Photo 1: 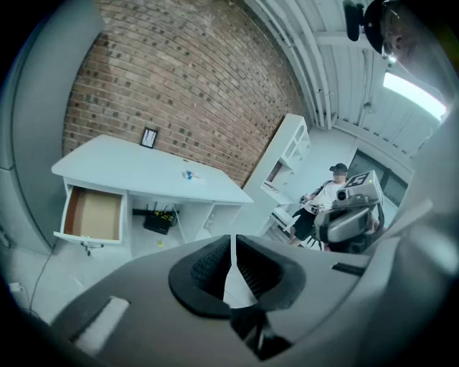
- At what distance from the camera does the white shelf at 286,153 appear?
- 1.45 meters.
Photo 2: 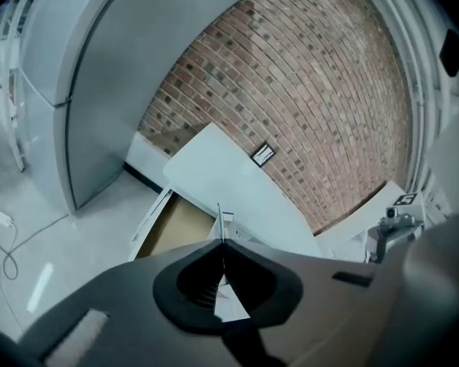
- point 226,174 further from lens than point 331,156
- No.
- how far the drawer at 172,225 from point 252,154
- 0.63 meters.
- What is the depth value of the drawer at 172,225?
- 0.40 meters.
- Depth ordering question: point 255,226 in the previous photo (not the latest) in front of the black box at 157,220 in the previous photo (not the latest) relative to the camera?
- No.
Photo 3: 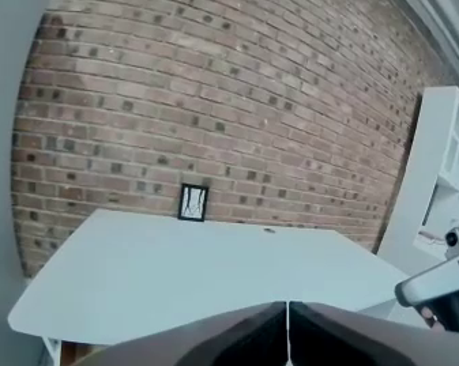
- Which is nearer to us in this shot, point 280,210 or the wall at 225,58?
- The wall at 225,58.
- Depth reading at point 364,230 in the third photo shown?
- 1.23 meters.
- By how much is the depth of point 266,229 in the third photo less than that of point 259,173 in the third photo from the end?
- 0.60 meters.
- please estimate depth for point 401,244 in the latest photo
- 1.06 meters.
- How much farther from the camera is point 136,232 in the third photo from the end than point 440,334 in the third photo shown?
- 0.75 meters.
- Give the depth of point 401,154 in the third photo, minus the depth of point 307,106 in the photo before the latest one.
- 0.56 meters.
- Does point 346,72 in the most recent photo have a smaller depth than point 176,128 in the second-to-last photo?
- No.
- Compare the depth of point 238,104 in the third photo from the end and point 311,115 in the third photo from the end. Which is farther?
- Point 311,115 in the third photo from the end.
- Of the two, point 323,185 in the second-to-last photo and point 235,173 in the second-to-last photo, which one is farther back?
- Point 323,185 in the second-to-last photo.
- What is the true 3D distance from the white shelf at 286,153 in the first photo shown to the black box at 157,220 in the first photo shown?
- 1.85 meters.
